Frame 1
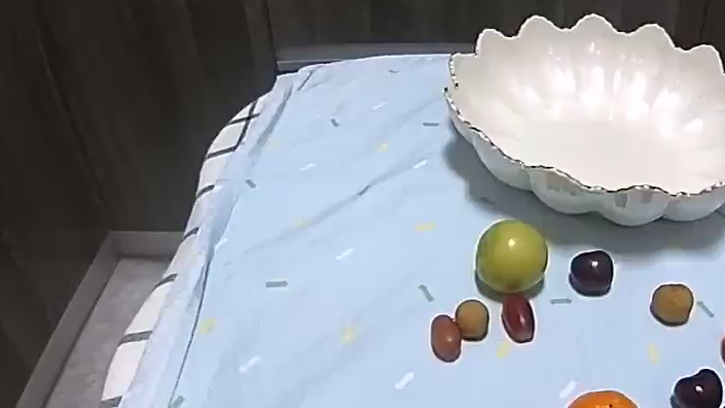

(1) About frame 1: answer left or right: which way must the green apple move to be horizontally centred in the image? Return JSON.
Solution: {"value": "left"}
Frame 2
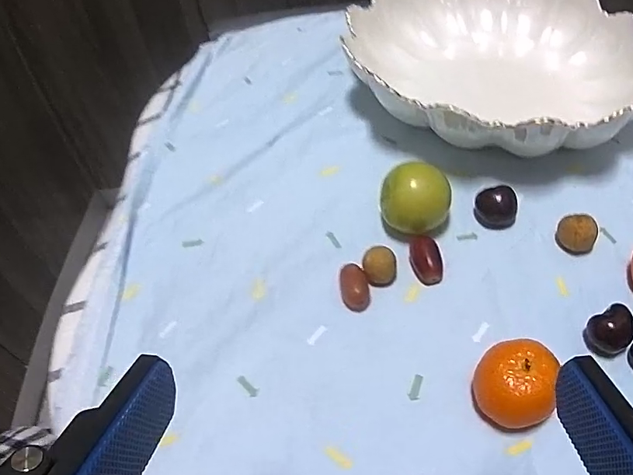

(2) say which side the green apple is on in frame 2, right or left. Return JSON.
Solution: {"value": "right"}
